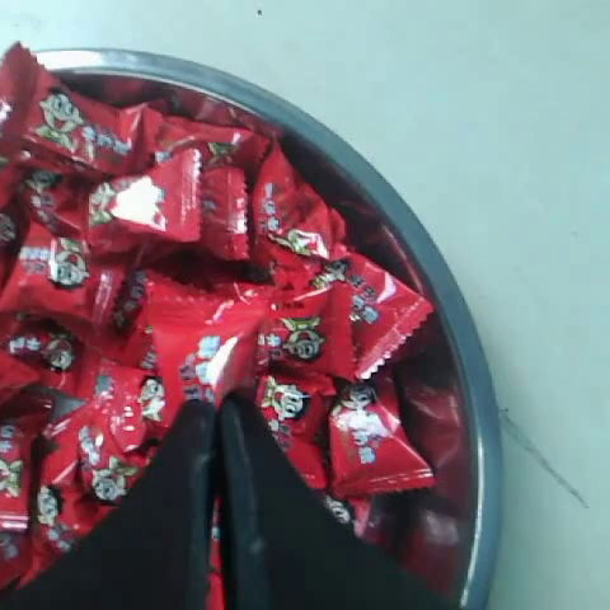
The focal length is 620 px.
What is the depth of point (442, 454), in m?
0.185
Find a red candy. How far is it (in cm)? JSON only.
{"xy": [374, 460], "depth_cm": 19.0}
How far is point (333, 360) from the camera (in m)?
0.190
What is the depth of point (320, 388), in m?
0.194
